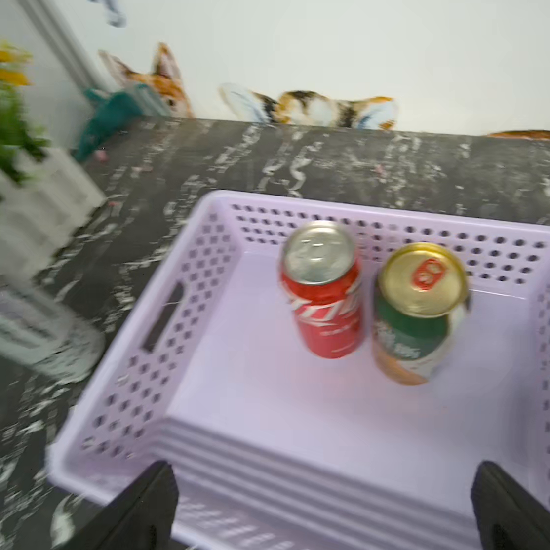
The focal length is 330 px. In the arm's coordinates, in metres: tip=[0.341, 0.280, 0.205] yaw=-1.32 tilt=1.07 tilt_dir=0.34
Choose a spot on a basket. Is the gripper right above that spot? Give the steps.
Basket: at (327, 461)
Where the gripper would land: (363, 513)
Error right in the image ≈ -0.029 m
Error up in the image ≈ 0.033 m
Image right, in the arm's axes = (cos(yaw), sin(yaw)) = (cos(-1.32), sin(-1.32)) = (0.248, -0.969)
Image up, in the arm's axes = (-sin(yaw), cos(yaw)) = (0.969, 0.248)
Move = error right * image right + error up * image up = -0.029 * (0.248, -0.969) + 0.033 * (0.969, 0.248) = (0.025, 0.036) m
Target = tip + move = (0.341, 0.280) + (0.025, 0.036) = (0.366, 0.316) m
Length of the move = sqrt(0.025^2 + 0.036^2) = 0.044 m
Lined up (within 0.02 m)? 0.044 >= 0.02, so no
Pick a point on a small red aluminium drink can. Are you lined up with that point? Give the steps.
Small red aluminium drink can: at (320, 274)
Where the gripper would land: (363, 513)
Error right in the image ≈ -0.017 m
Error up in the image ≈ 0.126 m
Image right, in the arm's axes = (cos(yaw), sin(yaw)) = (cos(-1.32), sin(-1.32)) = (0.248, -0.969)
Image up, in the arm's axes = (-sin(yaw), cos(yaw)) = (0.969, 0.248)
Move = error right * image right + error up * image up = -0.017 * (0.248, -0.969) + 0.126 * (0.969, 0.248) = (0.118, 0.048) m
Target = tip + move = (0.341, 0.280) + (0.118, 0.048) = (0.459, 0.328) m
Length of the move = sqrt(0.118^2 + 0.048^2) = 0.127 m
Lined up (within 0.02 m)? 0.127 >= 0.02, so no
